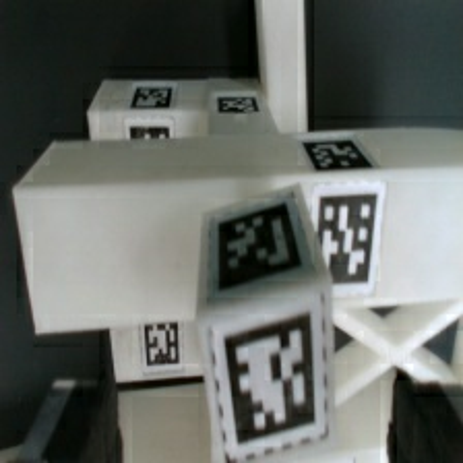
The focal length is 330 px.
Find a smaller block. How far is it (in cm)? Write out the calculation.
Pixel: (263, 311)
Opposite edges: (199, 328), (329, 322)
Span in the image = √((329 − 199)² + (328 − 322)²) = 130 px
True span ≈ 3.1 cm
Distance from the camera = focal length × true span / span in the image = 330 × 3.1 / 130 = 7.9 cm
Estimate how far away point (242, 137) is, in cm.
13.7
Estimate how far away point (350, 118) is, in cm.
21.2
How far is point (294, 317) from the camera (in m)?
0.076
